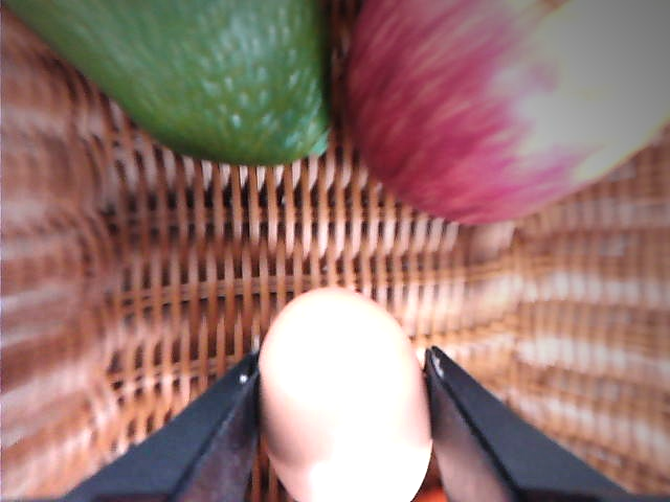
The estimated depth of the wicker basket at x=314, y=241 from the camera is 14.9 centimeters.
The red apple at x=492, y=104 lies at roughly 8.5 centimeters from the camera.
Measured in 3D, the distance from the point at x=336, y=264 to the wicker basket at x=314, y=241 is 1.0 centimeters.
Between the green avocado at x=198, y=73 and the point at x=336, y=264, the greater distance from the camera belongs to the point at x=336, y=264.
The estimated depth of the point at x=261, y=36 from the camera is 9.5 centimeters.
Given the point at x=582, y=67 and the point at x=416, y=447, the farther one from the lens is the point at x=416, y=447.
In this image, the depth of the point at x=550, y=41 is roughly 8.1 centimeters.
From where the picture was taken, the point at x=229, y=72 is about 9.5 centimeters away.
